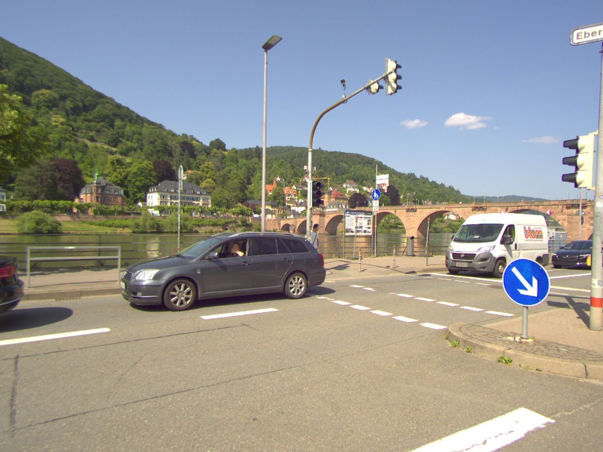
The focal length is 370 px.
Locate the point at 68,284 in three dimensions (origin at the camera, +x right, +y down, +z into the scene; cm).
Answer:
(-560, 136, 886)

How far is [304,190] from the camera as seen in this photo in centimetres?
1320

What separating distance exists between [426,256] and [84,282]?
16.0 metres

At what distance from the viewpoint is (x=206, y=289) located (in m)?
7.42

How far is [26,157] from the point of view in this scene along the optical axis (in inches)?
425

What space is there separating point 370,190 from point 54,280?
1516 centimetres

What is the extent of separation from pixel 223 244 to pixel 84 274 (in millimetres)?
4405

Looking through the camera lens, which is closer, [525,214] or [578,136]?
[578,136]

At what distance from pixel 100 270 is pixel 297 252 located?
6507 mm

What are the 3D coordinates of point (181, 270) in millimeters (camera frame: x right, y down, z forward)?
(-2310, 814, 7110)

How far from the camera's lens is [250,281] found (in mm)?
8022

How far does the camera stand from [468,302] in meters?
8.11

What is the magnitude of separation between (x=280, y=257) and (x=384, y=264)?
27.4 feet

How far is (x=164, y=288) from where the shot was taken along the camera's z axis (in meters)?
6.95

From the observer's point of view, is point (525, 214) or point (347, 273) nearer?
point (347, 273)

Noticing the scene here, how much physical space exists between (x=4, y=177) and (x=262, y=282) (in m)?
8.42

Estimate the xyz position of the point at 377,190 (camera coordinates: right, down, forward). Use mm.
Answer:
(4090, -1840, 20041)

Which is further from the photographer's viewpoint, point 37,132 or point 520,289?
point 37,132

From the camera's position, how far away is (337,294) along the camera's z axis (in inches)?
344

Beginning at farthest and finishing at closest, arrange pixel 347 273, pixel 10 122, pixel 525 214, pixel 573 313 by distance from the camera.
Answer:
1. pixel 525 214
2. pixel 347 273
3. pixel 10 122
4. pixel 573 313

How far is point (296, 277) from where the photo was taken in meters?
8.74

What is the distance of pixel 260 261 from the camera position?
810 centimetres

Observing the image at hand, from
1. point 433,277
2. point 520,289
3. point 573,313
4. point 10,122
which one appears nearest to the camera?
point 520,289
